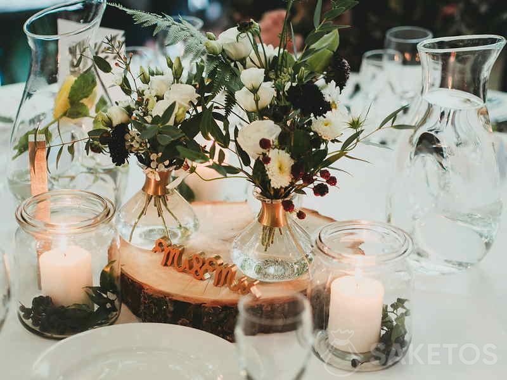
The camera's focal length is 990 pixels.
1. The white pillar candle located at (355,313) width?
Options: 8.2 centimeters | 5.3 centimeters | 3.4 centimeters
5.3 centimeters
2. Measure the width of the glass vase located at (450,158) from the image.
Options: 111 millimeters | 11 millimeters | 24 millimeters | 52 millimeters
111 millimeters
